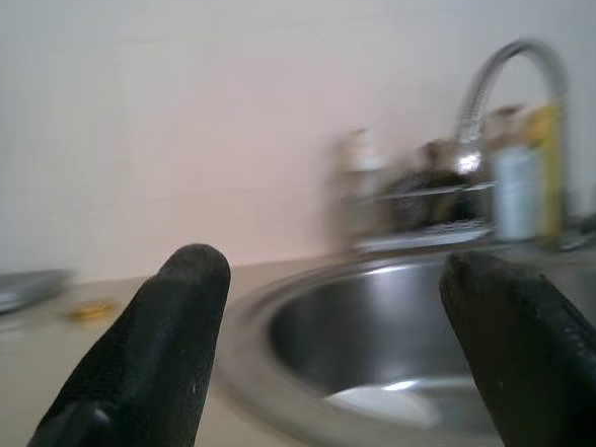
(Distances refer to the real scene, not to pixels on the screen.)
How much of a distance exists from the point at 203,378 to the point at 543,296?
0.218 feet

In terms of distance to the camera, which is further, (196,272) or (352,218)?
(352,218)

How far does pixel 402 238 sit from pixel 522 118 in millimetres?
264

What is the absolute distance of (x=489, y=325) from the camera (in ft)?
0.262

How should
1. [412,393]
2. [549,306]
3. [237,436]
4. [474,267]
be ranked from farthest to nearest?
1. [412,393]
2. [237,436]
3. [474,267]
4. [549,306]

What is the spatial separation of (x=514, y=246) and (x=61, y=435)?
0.596 m

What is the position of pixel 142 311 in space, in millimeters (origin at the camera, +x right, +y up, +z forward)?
(-25, -14, 69)

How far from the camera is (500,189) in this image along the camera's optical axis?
1.844 feet

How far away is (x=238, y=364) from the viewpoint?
0.295m

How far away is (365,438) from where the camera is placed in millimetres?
197

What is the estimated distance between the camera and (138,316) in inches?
2.67

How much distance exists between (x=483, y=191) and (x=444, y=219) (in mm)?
66

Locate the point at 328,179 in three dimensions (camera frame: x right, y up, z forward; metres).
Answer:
(0.046, 0.064, 0.610)

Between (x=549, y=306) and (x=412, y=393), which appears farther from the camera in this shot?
(x=412, y=393)

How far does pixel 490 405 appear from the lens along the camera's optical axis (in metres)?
0.082

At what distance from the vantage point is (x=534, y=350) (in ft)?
0.214

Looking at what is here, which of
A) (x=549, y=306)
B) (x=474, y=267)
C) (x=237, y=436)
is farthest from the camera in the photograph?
(x=237, y=436)

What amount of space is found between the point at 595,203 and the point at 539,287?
0.690m

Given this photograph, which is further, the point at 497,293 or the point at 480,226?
the point at 480,226

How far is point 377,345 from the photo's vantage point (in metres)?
0.496

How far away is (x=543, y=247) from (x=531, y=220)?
0.139 ft

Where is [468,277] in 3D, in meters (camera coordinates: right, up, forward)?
(0.037, -0.012, 0.089)

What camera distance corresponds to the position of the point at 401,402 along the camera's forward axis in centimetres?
46.2
